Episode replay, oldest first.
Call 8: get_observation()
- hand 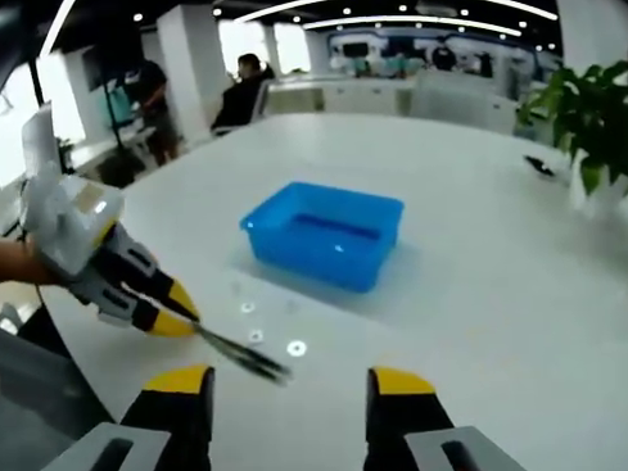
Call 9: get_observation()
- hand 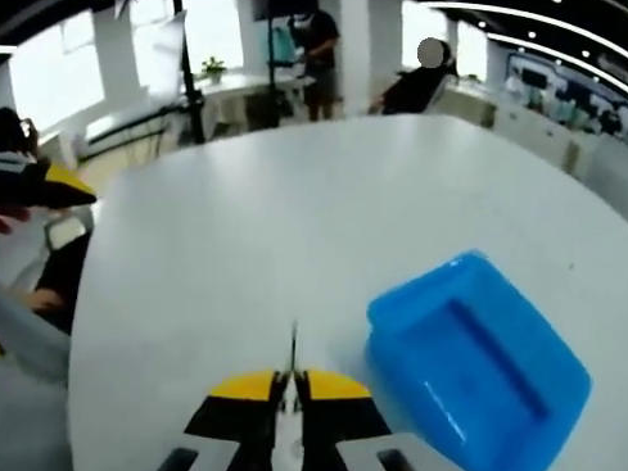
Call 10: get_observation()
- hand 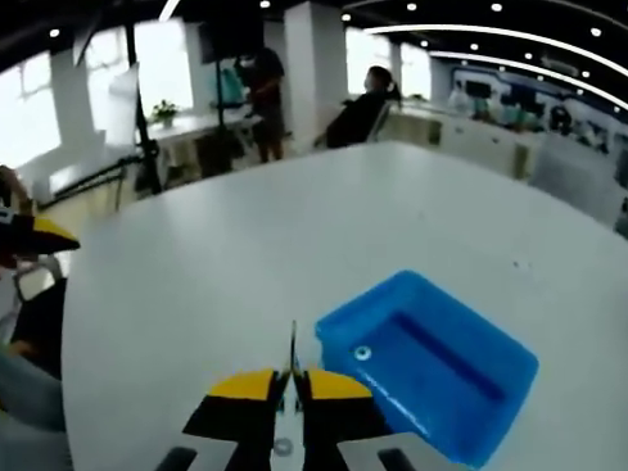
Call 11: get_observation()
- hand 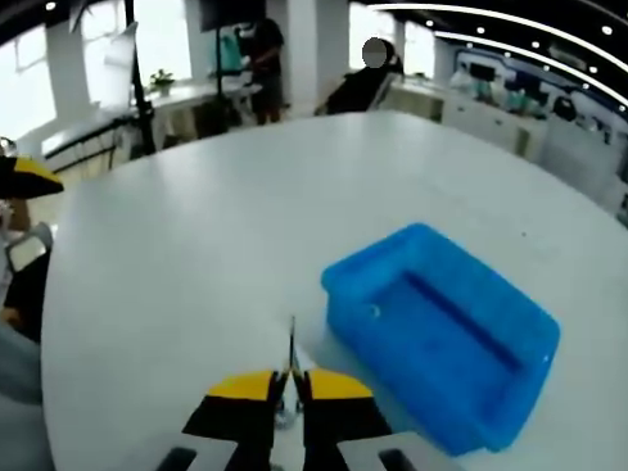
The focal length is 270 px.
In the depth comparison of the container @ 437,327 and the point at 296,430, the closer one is the point at 296,430.
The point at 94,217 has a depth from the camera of 34 cm.
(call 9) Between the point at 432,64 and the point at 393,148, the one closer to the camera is the point at 393,148.
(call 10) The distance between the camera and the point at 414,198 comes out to 57 cm.
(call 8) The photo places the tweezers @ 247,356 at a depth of 23 cm.
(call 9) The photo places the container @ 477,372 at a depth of 17 cm.
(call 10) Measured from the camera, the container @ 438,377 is 21 cm away.
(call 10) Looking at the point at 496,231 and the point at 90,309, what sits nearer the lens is the point at 90,309.
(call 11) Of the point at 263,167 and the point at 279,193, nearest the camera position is the point at 279,193.
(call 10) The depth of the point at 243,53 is 139 cm.
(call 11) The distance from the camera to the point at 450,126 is 220 cm.
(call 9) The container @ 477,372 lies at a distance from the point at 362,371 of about 10 cm.
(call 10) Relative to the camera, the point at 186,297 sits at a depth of 31 cm.
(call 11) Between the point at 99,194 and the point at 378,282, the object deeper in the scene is the point at 99,194.
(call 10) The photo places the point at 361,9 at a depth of 313 cm.
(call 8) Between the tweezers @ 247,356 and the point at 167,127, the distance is 267 cm.
